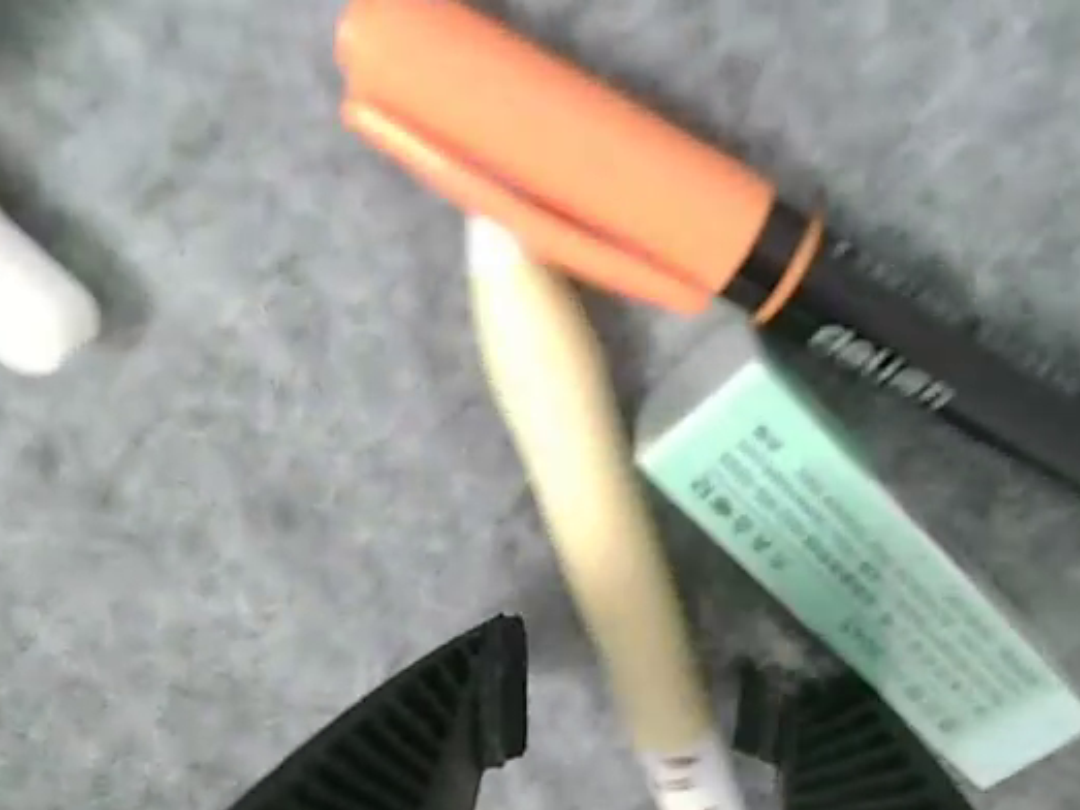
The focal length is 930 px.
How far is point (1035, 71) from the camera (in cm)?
9.1
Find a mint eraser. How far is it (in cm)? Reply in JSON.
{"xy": [858, 571], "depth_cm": 10.1}
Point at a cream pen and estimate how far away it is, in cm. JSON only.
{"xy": [583, 496], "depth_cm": 10.4}
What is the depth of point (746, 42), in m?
0.092
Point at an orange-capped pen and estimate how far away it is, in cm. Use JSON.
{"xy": [560, 156], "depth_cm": 8.6}
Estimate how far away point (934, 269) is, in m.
0.100
